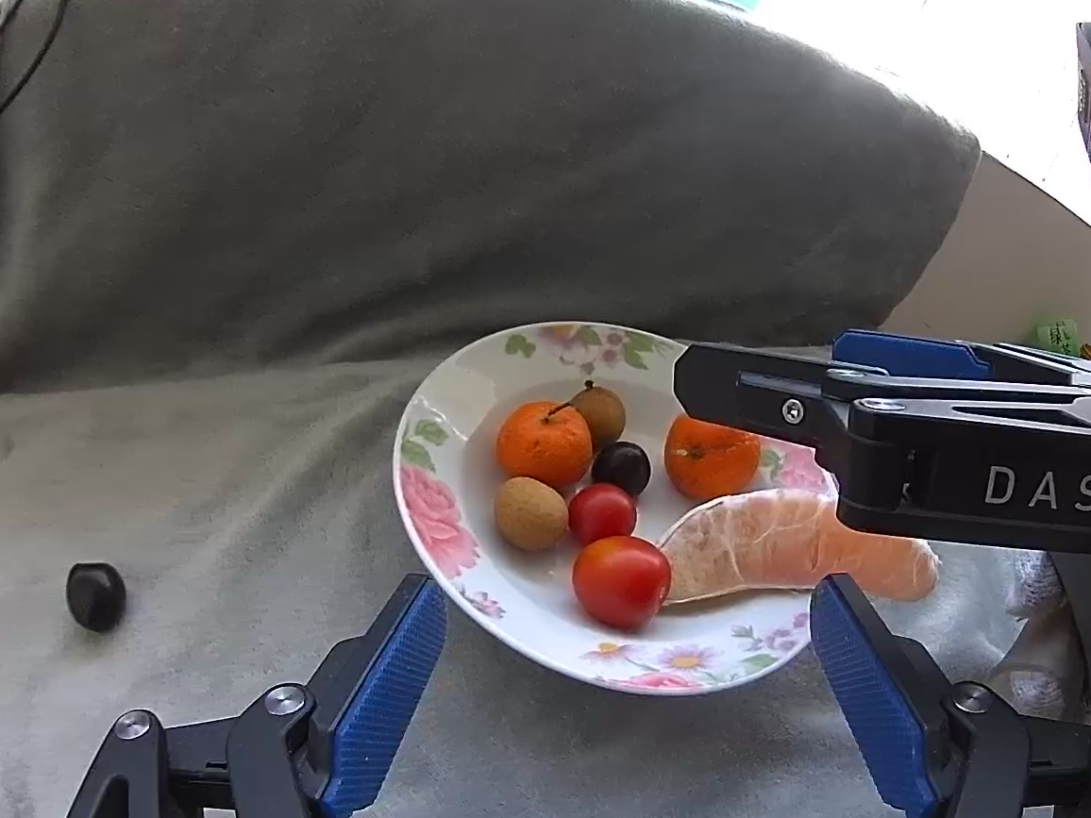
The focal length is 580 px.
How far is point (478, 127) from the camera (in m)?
0.23
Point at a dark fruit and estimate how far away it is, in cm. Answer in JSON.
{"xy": [621, 461], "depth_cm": 23.2}
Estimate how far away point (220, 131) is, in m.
0.18
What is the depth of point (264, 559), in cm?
17.3
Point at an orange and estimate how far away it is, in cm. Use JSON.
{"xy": [543, 441], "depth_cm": 21.3}
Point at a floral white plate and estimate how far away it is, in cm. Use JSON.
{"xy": [731, 641], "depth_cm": 18.6}
